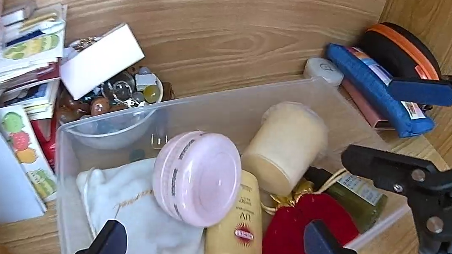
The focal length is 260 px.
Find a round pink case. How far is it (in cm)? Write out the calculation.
Position in the image: (198, 168)
Edge pixels: (190, 224), (202, 132)
Span in pixels = sqrt((202 - 190)**2 + (224 - 132)**2) = 93 px
Physical span ~ 5.7 cm
Distance from the camera = focal length * physical span / span in pixels = 260 * 5.7 / 93 = 15.9 cm
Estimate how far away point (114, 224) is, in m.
0.101
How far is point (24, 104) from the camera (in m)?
0.147
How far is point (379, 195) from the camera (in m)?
0.184
